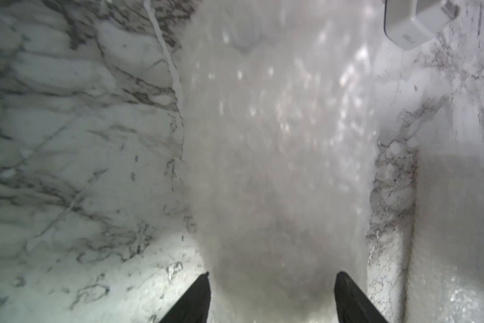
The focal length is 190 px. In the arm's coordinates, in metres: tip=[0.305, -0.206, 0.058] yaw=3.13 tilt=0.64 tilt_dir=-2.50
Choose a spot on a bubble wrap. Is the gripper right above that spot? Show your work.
Bubble wrap: at (477, 183)
Going straight down, the gripper lands at: (234, 244)
Error right in the picture ≈ 0.228 m
Error up in the picture ≈ 0.031 m
Picture right, in the arm's axes = (cos(yaw), sin(yaw)) = (cos(3.13), sin(3.13)) = (-1.000, 0.012)
Picture up, in the arm's axes = (-sin(yaw), cos(yaw)) = (-0.012, -1.000)
Move = error right * picture right + error up * picture up = 0.228 * (-1.000, 0.012) + 0.031 * (-0.012, -1.000) = (-0.228, -0.028) m
Goal = tip + move = (0.305, -0.206) + (-0.228, -0.028) = (0.077, -0.234) m
Distance to move = sqrt((-0.228)^2 + (-0.028)^2) = 0.230 m
Lined up (within 0.02 m)? 0.230 >= 0.02, so no
